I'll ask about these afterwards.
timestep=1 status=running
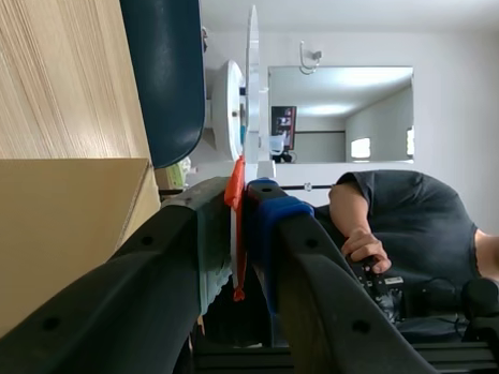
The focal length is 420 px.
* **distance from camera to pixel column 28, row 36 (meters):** 0.29
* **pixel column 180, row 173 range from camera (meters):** 2.12
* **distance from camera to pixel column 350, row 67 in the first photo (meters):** 2.42
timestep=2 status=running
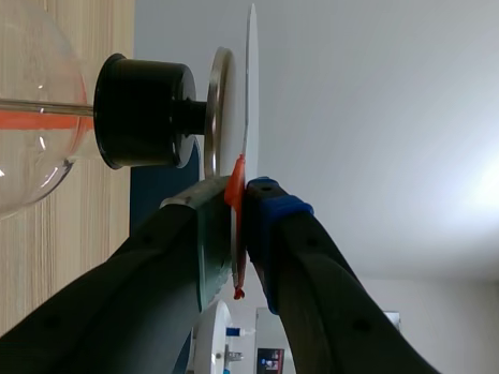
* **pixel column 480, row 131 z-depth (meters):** 1.35
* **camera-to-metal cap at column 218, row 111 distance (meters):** 0.13
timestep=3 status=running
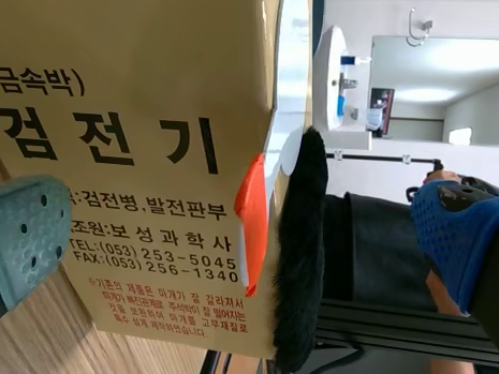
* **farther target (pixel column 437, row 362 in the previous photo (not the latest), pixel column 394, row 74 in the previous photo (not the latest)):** pixel column 437, row 362 in the previous photo (not the latest)
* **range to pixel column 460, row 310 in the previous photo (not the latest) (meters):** 2.45
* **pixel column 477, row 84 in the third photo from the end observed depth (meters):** 2.38
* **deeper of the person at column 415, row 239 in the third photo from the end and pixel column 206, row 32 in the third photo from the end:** pixel column 206, row 32 in the third photo from the end
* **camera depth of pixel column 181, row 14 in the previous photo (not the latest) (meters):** 1.08
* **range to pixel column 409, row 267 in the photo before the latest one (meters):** 2.38
